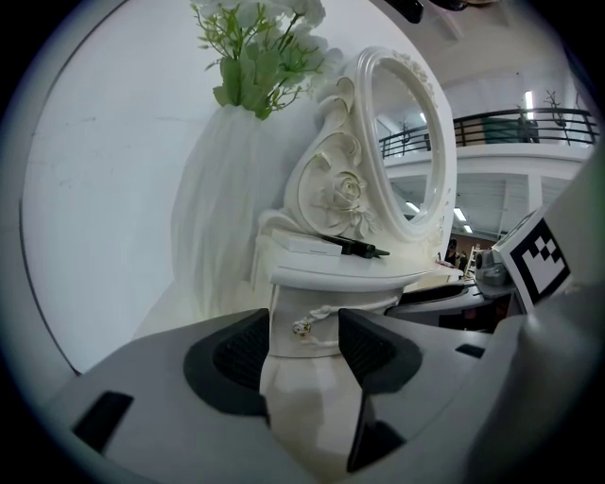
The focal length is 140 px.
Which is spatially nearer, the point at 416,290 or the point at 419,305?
the point at 419,305

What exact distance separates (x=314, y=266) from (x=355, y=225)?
184 mm

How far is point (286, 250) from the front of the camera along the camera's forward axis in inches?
5.23

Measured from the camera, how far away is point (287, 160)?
22.7 cm

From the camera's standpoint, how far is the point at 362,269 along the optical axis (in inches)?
5.04

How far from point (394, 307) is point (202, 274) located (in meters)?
0.181

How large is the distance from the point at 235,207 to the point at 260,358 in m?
0.108

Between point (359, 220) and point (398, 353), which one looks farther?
point (359, 220)

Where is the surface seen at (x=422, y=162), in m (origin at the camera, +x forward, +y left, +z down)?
(2.187, -2.375, -1.600)

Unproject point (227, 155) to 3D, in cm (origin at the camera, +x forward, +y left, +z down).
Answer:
(9.0, 5.8, -6.4)

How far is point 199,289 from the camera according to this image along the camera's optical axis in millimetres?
100

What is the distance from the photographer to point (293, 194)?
19.8 cm

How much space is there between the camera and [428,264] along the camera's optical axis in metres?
0.439

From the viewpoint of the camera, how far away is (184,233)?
8.7 centimetres

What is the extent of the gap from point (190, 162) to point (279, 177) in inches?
6.21

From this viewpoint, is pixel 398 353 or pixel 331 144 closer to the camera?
pixel 398 353

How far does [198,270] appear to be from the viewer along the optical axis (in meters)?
0.095

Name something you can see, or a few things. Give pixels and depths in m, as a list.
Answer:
- small metal knob [300,327]: 0.102 m
